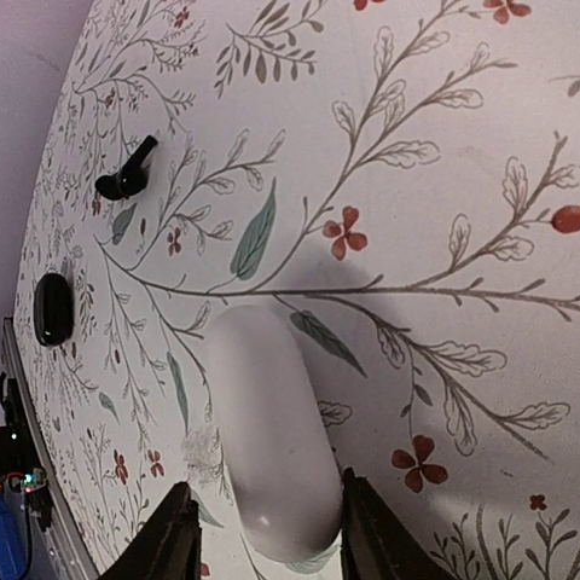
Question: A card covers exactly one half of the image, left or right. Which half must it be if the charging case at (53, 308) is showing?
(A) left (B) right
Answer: (B) right

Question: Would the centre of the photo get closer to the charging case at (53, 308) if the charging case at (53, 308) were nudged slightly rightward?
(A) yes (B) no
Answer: (A) yes

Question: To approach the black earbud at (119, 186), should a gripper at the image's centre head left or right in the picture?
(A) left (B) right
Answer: (A) left

